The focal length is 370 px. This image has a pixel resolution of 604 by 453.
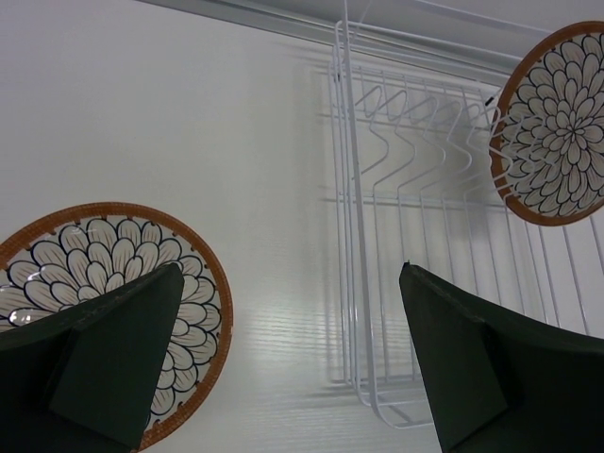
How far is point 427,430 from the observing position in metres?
0.375

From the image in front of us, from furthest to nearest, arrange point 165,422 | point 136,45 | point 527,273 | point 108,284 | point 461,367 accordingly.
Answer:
point 527,273 > point 136,45 > point 108,284 > point 165,422 > point 461,367

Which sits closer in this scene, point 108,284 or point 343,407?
point 108,284

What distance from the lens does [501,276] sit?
45.6 cm

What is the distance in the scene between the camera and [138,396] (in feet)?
0.361

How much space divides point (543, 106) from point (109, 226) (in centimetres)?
42.9

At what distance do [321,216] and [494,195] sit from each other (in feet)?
0.818

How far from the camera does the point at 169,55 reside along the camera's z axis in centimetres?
42.0

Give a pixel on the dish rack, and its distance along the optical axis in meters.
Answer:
(351, 283), 0.400 meters

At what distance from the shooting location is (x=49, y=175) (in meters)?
0.347

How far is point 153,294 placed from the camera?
0.399 feet

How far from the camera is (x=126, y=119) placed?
38.4 cm

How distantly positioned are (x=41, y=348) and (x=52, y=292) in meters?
0.295

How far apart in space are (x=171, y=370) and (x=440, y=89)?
48.9 centimetres

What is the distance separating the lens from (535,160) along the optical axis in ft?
1.219

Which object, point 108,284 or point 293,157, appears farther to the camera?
point 293,157

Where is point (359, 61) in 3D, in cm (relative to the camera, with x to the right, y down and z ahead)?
(7.2, -22.2, 49.4)

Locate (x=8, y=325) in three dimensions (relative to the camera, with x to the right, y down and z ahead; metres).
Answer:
(-0.237, 0.079, 0.293)
